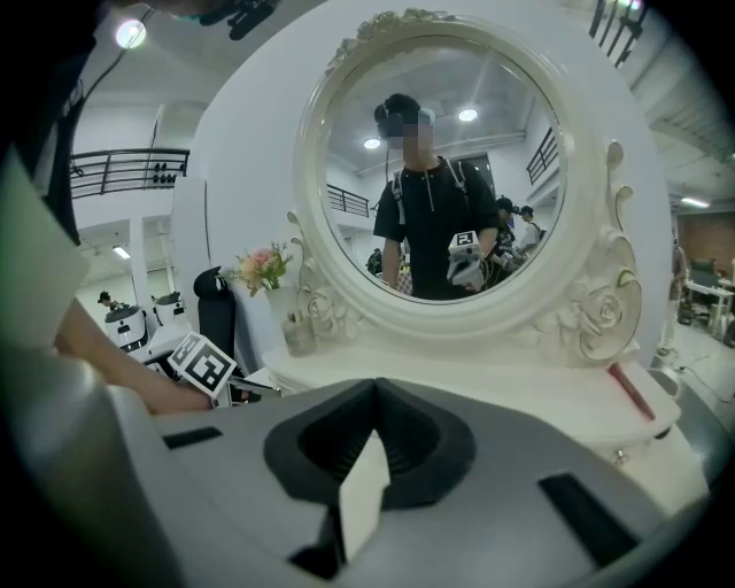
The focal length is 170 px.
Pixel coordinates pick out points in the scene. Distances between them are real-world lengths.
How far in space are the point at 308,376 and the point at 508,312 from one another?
1.093 feet

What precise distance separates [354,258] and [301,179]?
0.732 ft

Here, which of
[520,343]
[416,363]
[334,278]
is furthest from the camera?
[334,278]

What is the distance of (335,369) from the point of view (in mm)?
303

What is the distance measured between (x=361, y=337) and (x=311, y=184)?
0.351 meters

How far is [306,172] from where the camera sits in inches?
13.02

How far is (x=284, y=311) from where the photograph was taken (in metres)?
0.454

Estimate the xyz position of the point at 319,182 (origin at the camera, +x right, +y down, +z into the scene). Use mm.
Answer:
(-119, -248, 345)

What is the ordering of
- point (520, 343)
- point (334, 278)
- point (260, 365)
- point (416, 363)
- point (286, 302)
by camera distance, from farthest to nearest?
point (260, 365) → point (286, 302) → point (334, 278) → point (416, 363) → point (520, 343)

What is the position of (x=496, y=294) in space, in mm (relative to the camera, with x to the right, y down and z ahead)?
(178, 4, 218)

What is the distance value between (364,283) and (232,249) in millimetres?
775

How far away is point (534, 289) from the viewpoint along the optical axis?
0.177 m

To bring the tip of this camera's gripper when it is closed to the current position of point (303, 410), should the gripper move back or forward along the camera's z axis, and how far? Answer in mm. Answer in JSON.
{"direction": "back", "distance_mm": 48}

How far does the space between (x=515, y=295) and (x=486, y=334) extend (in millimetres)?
67

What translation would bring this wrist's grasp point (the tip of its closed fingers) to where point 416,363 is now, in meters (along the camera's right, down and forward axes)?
(0.083, 0.071, 0.176)

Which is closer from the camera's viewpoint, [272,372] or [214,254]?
[272,372]

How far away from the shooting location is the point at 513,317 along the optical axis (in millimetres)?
194

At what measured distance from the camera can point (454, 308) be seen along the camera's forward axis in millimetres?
250

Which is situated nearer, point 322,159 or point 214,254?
point 322,159

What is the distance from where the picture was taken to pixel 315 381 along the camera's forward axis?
0.264 meters

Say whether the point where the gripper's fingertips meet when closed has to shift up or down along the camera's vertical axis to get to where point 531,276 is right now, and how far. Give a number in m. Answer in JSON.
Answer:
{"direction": "up", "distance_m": 0.074}

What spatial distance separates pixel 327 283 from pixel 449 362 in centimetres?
27.9

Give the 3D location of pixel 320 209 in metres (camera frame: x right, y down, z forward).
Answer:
(-0.111, -0.178, 0.347)

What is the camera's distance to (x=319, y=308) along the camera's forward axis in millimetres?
366

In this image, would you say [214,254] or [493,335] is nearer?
[493,335]

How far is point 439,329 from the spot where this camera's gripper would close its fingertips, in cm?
18.1

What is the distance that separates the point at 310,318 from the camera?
0.373 metres
